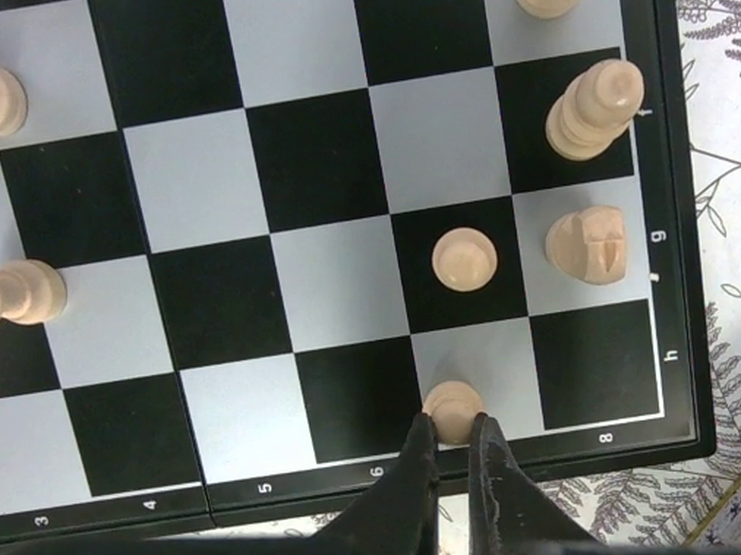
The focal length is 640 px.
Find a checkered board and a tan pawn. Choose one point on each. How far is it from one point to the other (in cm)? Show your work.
Checkered board: at (268, 133), depth ~ 15.9 cm
Tan pawn: at (463, 256), depth ~ 13.9 cm
Offset across the image ~ 6.0 cm
Depth offset = 15.9 - 13.9 = 2.0 cm
Distance = sqrt(offset across the image**2 + depth offset**2) = sqrt(6.0**2 + 2.0**2) = 6.3 cm
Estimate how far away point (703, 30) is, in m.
0.170
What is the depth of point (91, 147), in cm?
15.9
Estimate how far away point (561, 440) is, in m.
0.173
